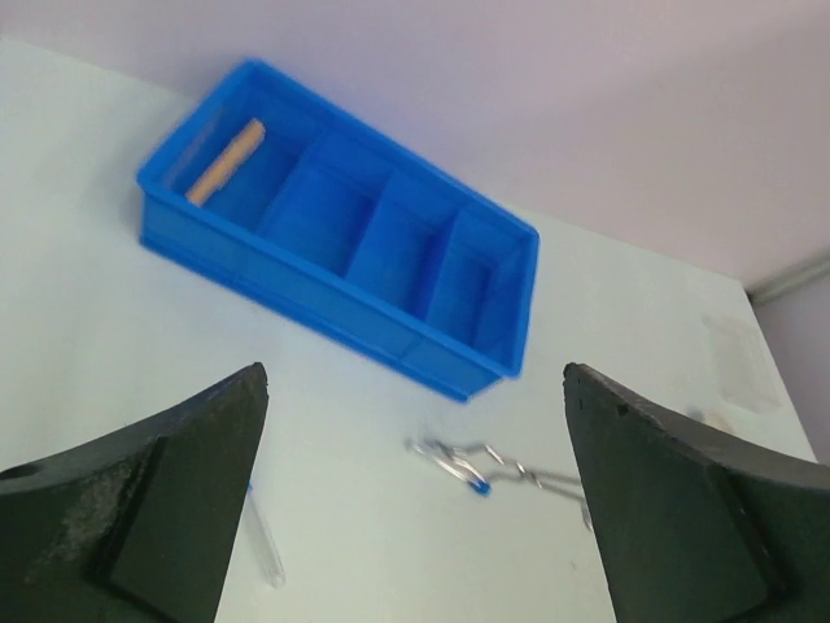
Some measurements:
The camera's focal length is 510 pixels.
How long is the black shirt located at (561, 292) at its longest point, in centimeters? Not in this picture
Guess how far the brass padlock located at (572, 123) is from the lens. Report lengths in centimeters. No brass padlock in view
